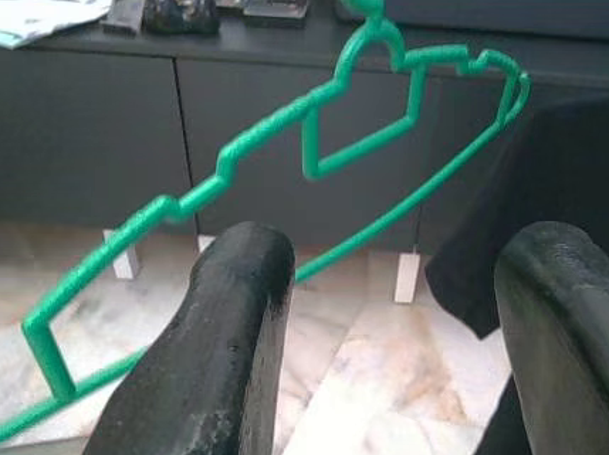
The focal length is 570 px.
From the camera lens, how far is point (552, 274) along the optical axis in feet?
0.266

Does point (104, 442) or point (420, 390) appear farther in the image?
point (420, 390)

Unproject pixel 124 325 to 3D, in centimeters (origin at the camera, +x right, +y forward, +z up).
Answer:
(-33.7, 109.8, -18.5)

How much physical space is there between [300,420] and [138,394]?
3.024 feet

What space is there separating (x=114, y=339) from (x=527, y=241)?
1.069 metres

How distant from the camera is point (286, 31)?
0.847m

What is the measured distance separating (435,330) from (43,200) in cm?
74.3

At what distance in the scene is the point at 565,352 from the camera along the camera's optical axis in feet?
0.232

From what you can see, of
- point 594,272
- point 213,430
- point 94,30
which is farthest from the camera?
point 94,30

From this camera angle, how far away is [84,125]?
917 millimetres

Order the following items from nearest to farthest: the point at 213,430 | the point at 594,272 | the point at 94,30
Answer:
the point at 213,430 < the point at 594,272 < the point at 94,30

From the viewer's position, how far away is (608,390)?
0.061 m

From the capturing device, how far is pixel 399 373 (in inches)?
39.32

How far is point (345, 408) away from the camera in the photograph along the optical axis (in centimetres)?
94.7

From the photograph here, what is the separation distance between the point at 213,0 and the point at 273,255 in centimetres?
84.8

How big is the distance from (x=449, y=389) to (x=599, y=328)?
0.965 meters

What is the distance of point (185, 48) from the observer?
821mm

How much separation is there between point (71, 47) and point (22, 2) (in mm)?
150

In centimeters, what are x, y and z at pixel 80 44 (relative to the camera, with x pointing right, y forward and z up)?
(-31.8, 84.0, 26.1)

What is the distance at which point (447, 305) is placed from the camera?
1.560 feet

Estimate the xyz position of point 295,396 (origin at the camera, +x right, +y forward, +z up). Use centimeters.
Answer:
(-1.3, 97.0, -28.8)
